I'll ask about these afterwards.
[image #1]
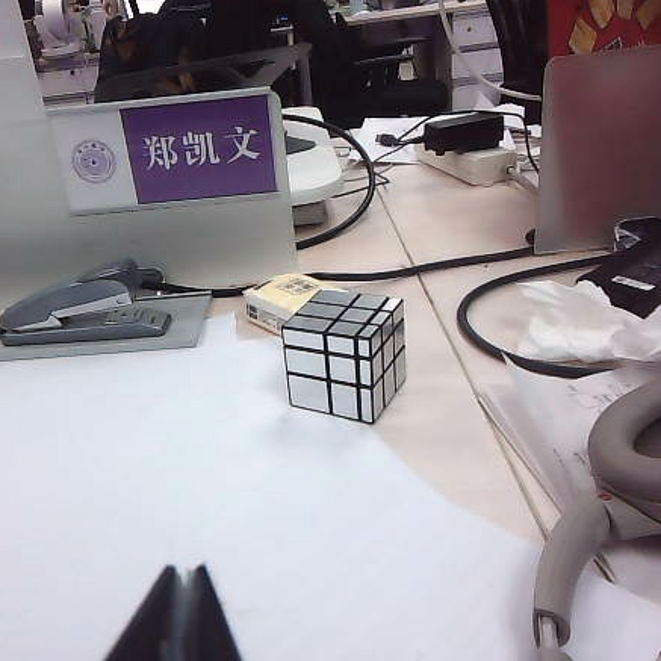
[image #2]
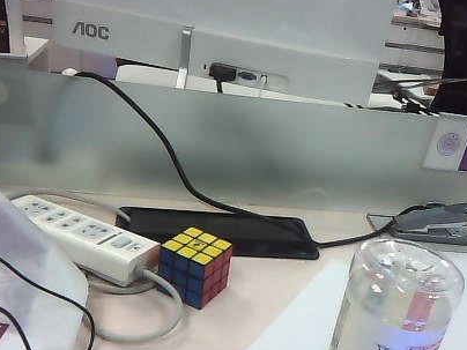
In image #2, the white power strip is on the left.
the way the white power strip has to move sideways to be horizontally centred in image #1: left.
